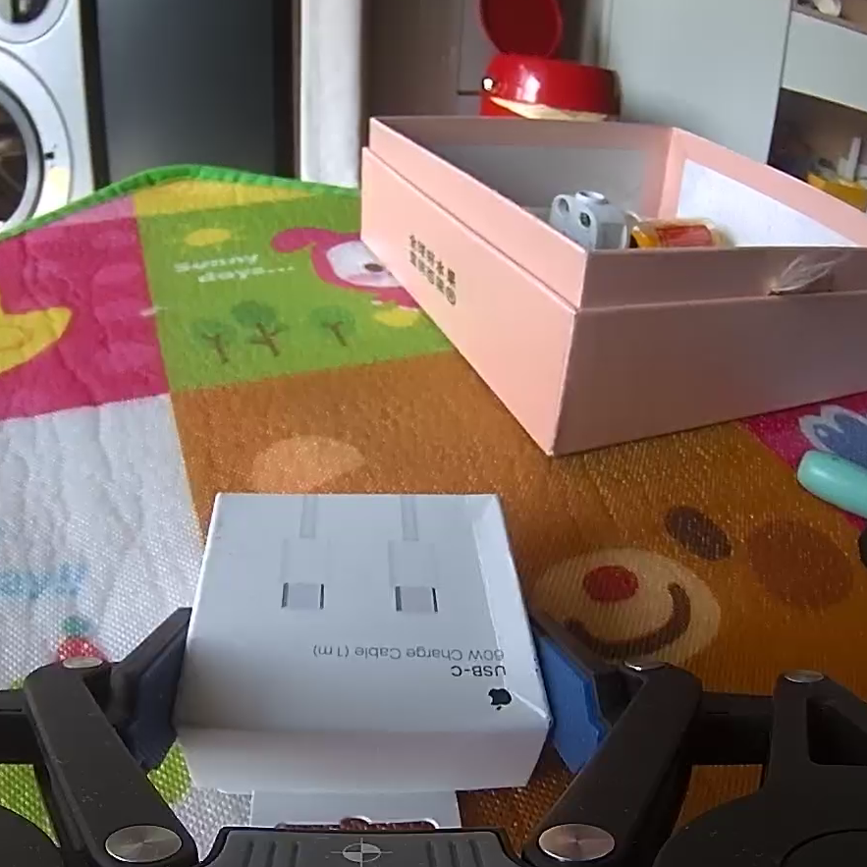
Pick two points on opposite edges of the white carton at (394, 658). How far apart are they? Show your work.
True size ≈ 6.3 cm
Edges: (185, 658), (535, 659)
Size in pixels = √((535 - 185)² + (659 - 658)²) = 350 px
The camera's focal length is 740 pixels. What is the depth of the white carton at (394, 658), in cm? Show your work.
Distance from the camera = focal length · true size / size in pixels = 740 · 6.3 / 350 = 13.3 cm
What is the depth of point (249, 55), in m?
1.074
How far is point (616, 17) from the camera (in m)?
1.338
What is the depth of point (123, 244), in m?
0.374
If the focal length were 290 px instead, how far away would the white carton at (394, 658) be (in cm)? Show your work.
Distance from the camera = focal length · true size / size in pixels = 290 · 6.3 / 350 = 5.2 cm
